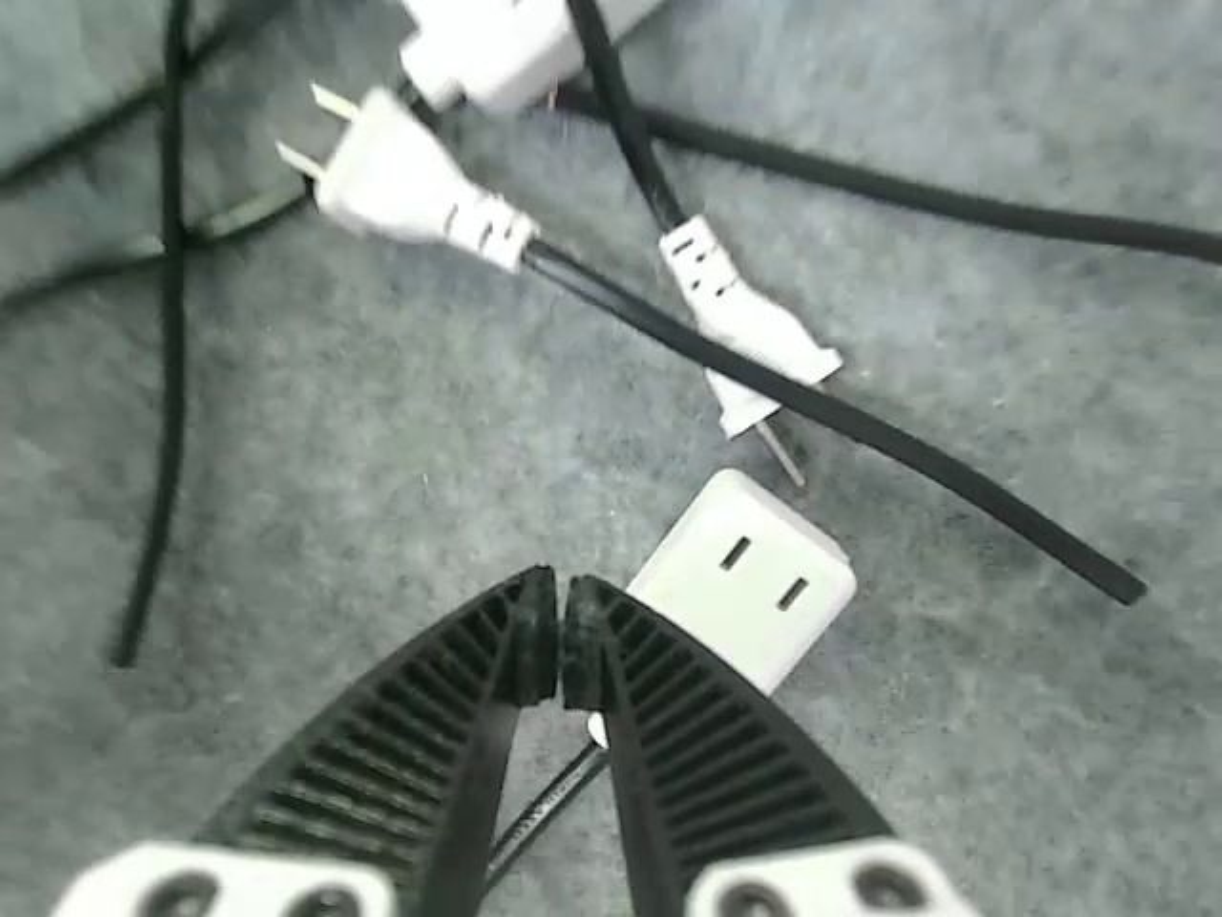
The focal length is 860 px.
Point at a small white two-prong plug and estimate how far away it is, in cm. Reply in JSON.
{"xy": [751, 348], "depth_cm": 16.6}
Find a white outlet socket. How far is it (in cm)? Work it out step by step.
Position in the image: (741, 579)
Edges: (674, 523), (820, 633)
Size in the image = √((820 − 674)² + (633 − 523)²) = 183 px
True size ≈ 3.2 cm
Depth = focal length × true size / size in the image = 860 × 3.2 / 183 = 15.0 cm
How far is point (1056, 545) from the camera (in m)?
0.17
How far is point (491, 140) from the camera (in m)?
0.18
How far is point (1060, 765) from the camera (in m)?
0.17
